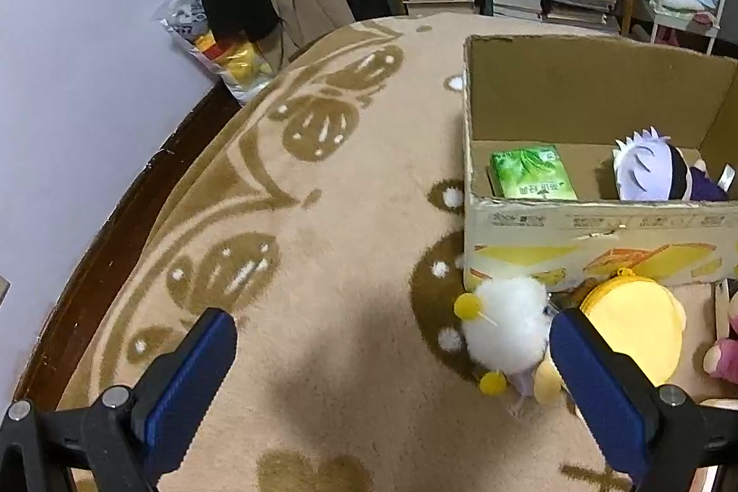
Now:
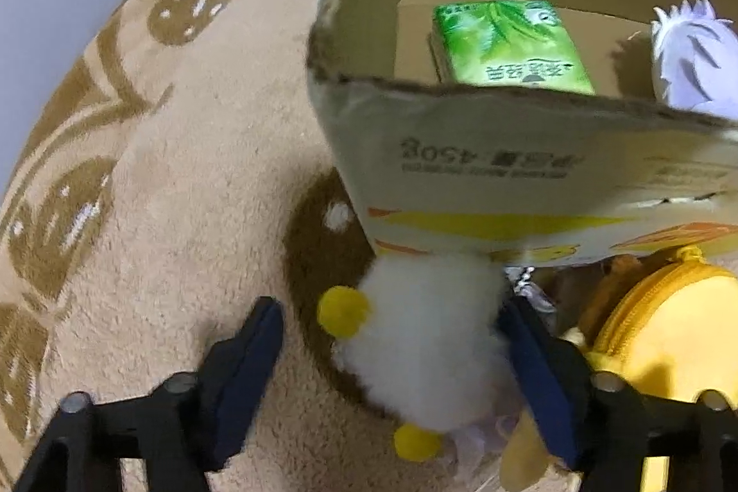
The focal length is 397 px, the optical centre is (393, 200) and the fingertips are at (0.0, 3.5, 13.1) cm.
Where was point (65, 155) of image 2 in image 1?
[221, 227]
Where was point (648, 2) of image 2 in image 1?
[614, 135]
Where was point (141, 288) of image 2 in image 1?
[310, 311]
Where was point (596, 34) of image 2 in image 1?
[584, 159]
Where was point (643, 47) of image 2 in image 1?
[611, 163]
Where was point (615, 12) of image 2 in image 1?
[598, 141]
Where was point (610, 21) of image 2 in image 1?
[595, 148]
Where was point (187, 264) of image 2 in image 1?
[346, 296]
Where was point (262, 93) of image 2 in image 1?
[388, 200]
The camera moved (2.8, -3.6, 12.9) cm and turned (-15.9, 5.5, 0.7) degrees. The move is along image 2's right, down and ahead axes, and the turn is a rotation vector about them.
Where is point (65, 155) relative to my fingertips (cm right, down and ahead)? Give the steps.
Same point in image 1: (221, 227)
Lens distortion: too large to triangulate
Depth by eye ≈ 19.7 cm
Right of the camera ≈ -22.1 cm
Down from the camera ≈ -3.0 cm
From the fingertips = (right, down, depth) - fingertips = (-22.1, -3.0, 19.7) - (0.0, 3.5, 13.1) = (-22.1, -6.5, 6.6) cm
Would the fingertips close on that exact spot? no
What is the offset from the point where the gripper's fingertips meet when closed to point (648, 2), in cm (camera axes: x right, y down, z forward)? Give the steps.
Same point in image 1: (614, 135)
Lens distortion: too large to triangulate
Depth by eye ≈ 16.5 cm
Right of the camera ≈ 14.1 cm
Down from the camera ≈ -10.9 cm
From the fingertips = (right, down, depth) - fingertips = (14.1, -10.9, 16.5) - (0.0, 3.5, 13.1) = (14.1, -14.4, 3.4) cm
Would the fingertips close on that exact spot? no
